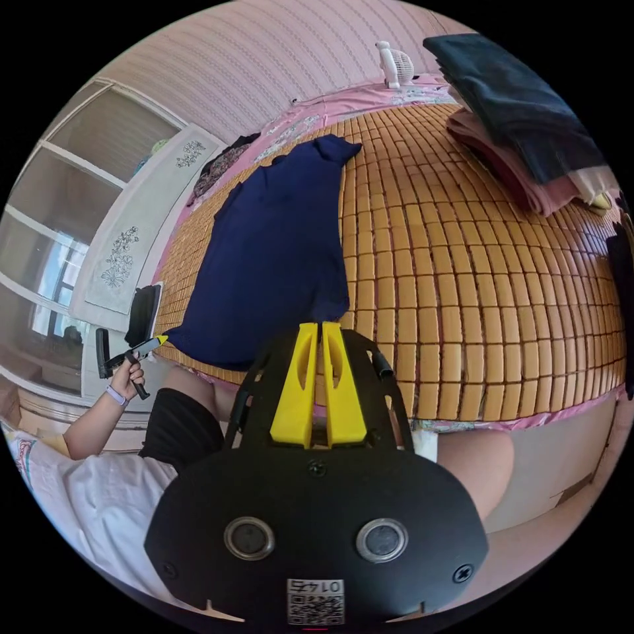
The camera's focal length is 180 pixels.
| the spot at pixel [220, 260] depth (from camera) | 40.5 cm |
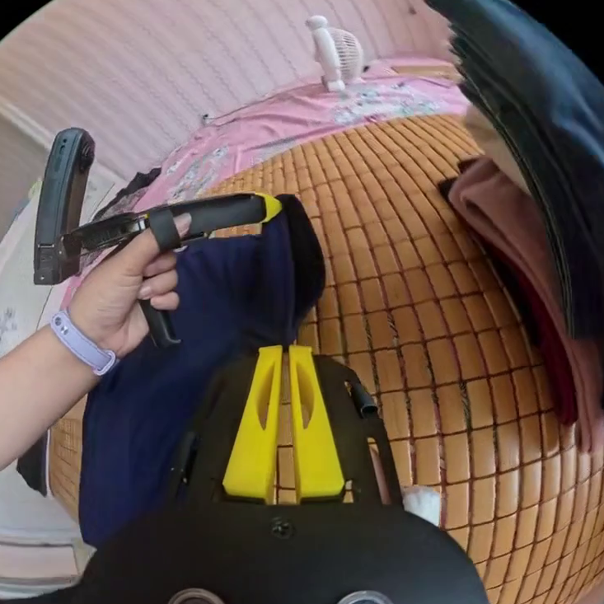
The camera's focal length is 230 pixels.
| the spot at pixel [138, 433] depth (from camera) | 24.1 cm |
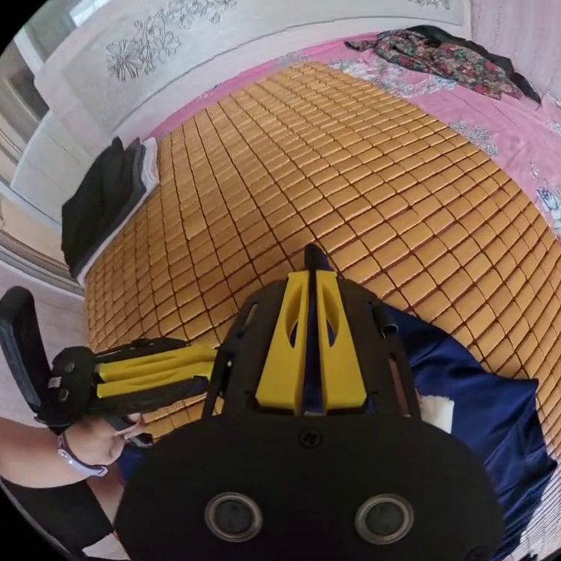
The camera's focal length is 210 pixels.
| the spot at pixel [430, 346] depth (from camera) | 15.3 cm |
